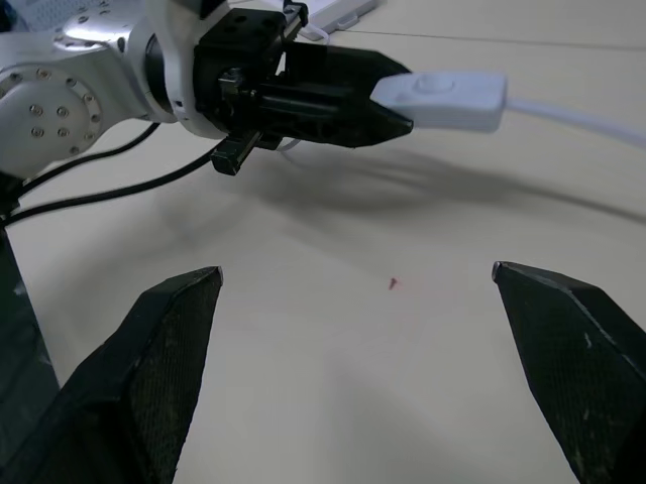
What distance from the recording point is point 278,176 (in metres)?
0.282

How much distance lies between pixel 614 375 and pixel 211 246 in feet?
0.752

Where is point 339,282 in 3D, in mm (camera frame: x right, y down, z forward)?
(11, 21, 207)

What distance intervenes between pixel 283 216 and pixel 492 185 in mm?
122

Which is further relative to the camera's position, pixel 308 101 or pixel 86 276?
pixel 86 276

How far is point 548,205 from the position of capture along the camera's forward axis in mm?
194

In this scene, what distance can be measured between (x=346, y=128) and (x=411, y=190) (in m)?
0.069

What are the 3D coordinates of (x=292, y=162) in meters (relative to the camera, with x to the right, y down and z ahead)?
(-0.018, -0.056, 0.287)

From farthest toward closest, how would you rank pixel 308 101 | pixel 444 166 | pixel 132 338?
pixel 444 166
pixel 308 101
pixel 132 338

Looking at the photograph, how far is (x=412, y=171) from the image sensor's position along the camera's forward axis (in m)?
0.241

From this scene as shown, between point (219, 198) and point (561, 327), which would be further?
point (219, 198)

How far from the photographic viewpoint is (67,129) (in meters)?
0.213

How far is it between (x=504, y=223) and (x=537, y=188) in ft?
0.091

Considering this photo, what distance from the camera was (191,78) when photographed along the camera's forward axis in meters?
0.191

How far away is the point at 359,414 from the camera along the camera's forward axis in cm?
15.5

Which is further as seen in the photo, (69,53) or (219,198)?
(219,198)

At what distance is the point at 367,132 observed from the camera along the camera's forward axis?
179 millimetres

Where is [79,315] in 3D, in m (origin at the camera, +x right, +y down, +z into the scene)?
(-0.158, 0.049, 0.263)

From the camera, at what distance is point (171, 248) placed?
0.272m

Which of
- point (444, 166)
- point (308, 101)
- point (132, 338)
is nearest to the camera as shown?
point (132, 338)

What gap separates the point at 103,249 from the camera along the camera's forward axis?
298 millimetres

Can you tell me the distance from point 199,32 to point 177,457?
0.181m

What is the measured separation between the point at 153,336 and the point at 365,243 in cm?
16.3
